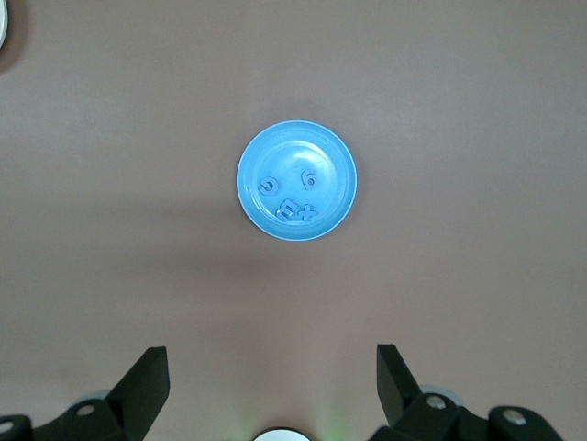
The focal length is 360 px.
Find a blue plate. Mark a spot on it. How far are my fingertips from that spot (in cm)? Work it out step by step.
Where the fingertips would meet: pixel (272, 351), depth ≈ 16.4 cm
Blue plate: pixel (296, 174), depth ≈ 60.0 cm
Ahead = object depth - fingertip depth = 60.0 - 16.4 = 43.6 cm
Right of the fingertips ≈ 1.3 cm
Down from the fingertips ≈ -14.0 cm
Straight-line distance = √(ahead² + right² + down²) = √(43.6² + 1.3² + (-14.0)²) = 45.8 cm
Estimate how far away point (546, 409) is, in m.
0.674
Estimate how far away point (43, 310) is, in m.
0.663
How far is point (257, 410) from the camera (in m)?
0.691
